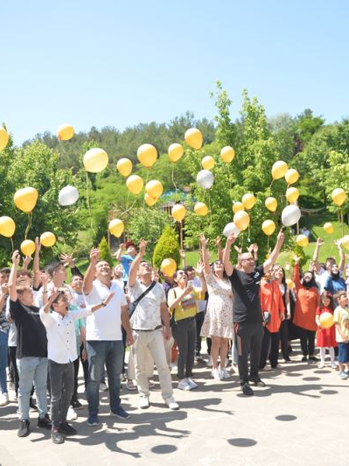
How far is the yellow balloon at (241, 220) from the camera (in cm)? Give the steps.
Edges: (241, 210), (241, 231)
Physical span ≈ 33.2 cm
Span in pixels = 231 − 210 = 21 px
Focal length ≈ 480 px
Distance from the camera = focal length × physical span ÷ span in pixels = 480 × 33.2 ÷ 21 = 758.9 cm
